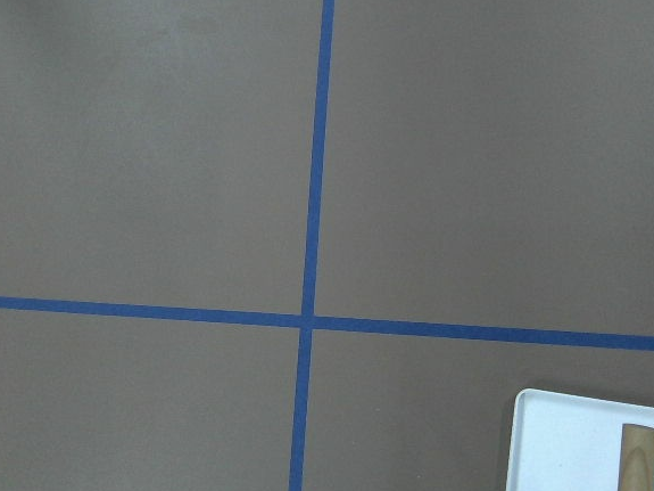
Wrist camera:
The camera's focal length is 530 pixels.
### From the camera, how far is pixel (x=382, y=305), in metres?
Estimated at 0.403 m.

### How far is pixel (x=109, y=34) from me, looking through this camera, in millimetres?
Its depth is about 486 mm.

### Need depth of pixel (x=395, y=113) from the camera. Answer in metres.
Roughly 0.423 m from the viewpoint.

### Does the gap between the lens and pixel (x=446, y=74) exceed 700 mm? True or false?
false

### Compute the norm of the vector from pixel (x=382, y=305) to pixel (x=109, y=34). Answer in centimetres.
They're about 34.7 cm apart.

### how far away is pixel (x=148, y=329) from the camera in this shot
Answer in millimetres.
It's about 436 mm away.

